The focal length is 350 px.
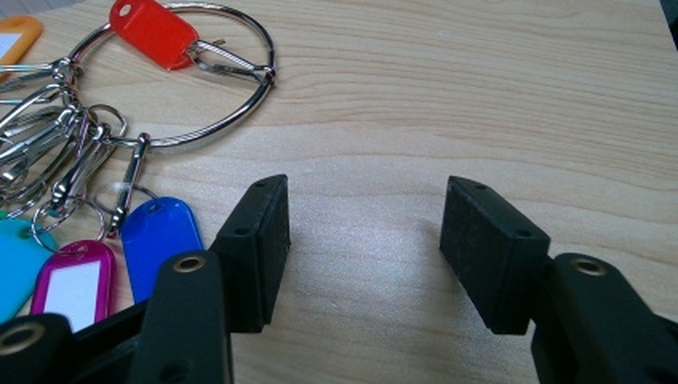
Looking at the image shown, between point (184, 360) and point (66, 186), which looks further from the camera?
point (66, 186)

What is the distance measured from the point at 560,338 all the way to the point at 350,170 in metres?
0.080

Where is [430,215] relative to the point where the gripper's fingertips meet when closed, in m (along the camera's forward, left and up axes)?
(0.004, -0.022, -0.001)

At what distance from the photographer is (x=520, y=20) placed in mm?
167

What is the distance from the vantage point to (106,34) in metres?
0.156

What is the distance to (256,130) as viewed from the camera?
0.434 feet

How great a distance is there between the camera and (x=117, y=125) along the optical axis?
0.132 meters

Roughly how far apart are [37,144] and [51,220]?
0.028 metres

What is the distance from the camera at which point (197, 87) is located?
0.143m

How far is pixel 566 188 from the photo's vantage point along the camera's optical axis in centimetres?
12.3

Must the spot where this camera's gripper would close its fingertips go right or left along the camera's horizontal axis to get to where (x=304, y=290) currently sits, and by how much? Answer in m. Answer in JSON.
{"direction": "left", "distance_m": 0.019}

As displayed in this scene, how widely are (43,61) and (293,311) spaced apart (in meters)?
0.155

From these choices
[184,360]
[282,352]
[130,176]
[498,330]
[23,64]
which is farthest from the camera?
[23,64]

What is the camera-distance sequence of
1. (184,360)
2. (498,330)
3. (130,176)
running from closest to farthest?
1. (184,360)
2. (498,330)
3. (130,176)

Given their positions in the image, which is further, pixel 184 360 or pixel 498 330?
pixel 498 330

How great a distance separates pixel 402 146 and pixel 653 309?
91 mm

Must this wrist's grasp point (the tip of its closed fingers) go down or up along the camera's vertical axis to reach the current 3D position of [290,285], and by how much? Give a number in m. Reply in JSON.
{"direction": "down", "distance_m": 0.022}

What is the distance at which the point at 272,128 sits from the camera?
0.133 meters

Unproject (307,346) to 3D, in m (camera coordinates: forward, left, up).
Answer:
(0.096, 0.008, -0.043)

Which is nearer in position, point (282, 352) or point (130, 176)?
point (282, 352)

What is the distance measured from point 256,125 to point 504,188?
0.094 metres

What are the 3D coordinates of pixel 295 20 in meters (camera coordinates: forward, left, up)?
(0.165, 0.021, 0.082)

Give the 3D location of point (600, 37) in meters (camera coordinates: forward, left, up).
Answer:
(0.161, -0.123, 0.072)

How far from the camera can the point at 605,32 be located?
16.3cm

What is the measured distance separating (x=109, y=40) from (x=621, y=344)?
0.201 m

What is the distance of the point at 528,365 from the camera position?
0.095 m

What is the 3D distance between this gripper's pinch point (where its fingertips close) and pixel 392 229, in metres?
0.011
